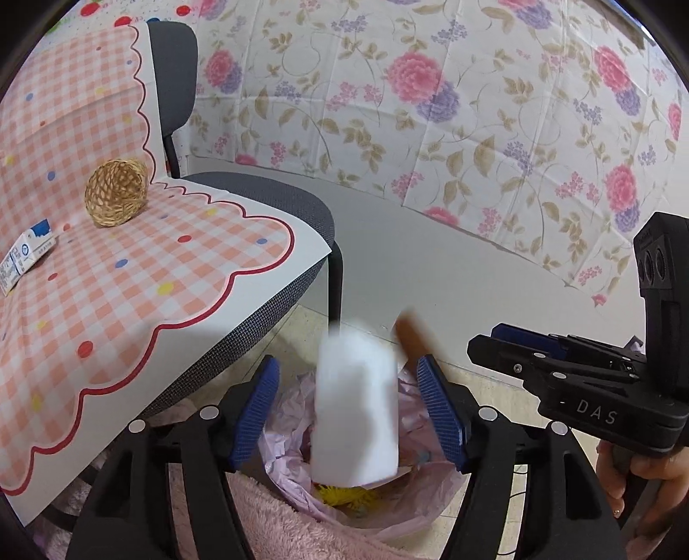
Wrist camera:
Is it the spot at pixel [180, 120] or the spot at pixel [408, 148] that's closer to the camera? Tell me briefly.
=> The spot at pixel [180, 120] is the nearer one.
Could you estimate how far the spot at pixel [241, 405] is from the camera? Tell me briefly.
=> Around 8.0 cm.
i need the depth for the spot at pixel [162, 378]
Tell me briefly.
=> Estimated at 13.4 cm.
Next, the distance between the spot at pixel [241, 405] and the spot at pixel [569, 363]. Tell me briefly.
=> About 14.7 cm, straight-line.
What's the distance from my viewpoint to the spot at pixel [337, 111]? Tell me briefly.
=> Estimated at 45.0 cm.
Say the depth of the spot at pixel [569, 363]. Tell me briefly.
=> Depth: 9.4 cm.
